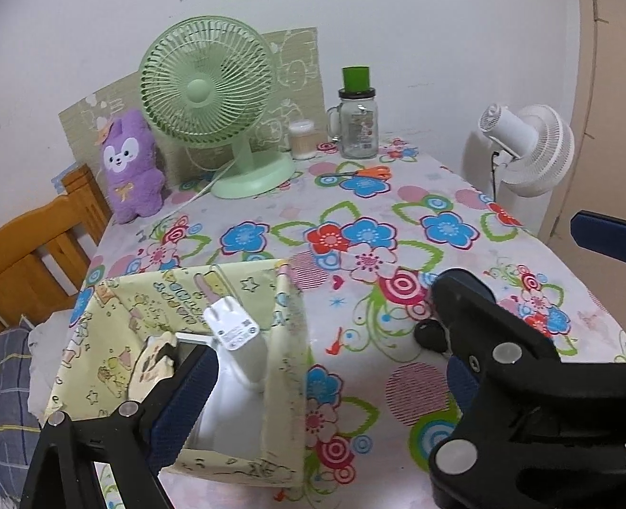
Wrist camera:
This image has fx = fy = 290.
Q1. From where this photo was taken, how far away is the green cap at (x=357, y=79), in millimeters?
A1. The estimated depth of the green cap at (x=357, y=79) from the camera is 465 mm.

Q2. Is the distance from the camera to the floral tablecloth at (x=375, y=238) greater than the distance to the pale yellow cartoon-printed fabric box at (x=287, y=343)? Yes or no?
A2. yes

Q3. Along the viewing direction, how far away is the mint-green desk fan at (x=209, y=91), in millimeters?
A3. The distance from the camera to the mint-green desk fan at (x=209, y=91) is 341 mm.

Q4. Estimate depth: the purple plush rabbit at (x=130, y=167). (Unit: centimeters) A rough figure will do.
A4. The z-distance from the camera to the purple plush rabbit at (x=130, y=167) is 47 cm.

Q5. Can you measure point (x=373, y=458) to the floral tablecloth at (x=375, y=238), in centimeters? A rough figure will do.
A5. Between point (x=373, y=458) and the floral tablecloth at (x=375, y=238), the distance is 26 cm.

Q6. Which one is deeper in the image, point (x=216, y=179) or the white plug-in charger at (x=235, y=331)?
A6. Between the white plug-in charger at (x=235, y=331) and point (x=216, y=179), the object deeper in the scene is point (x=216, y=179).

